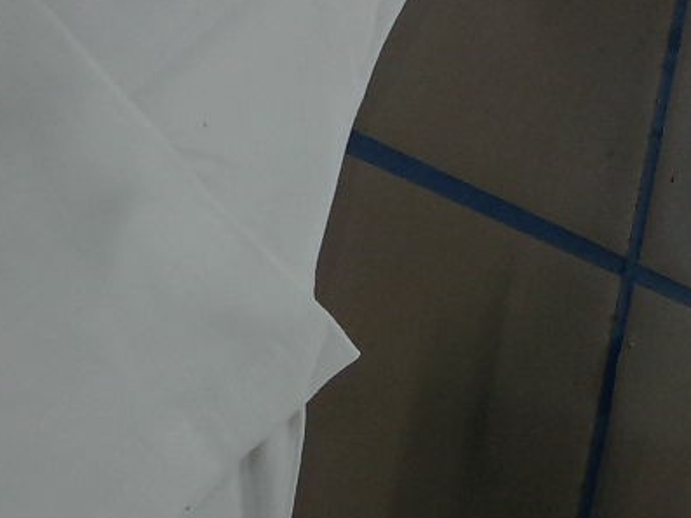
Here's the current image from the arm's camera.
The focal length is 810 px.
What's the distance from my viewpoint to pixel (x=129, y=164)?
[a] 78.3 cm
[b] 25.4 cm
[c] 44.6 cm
[b]
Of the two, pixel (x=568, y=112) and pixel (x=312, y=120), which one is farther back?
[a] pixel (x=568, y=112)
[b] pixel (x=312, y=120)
[a]
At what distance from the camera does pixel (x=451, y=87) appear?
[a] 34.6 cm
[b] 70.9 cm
[a]
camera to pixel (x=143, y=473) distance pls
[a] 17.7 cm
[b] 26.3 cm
[b]
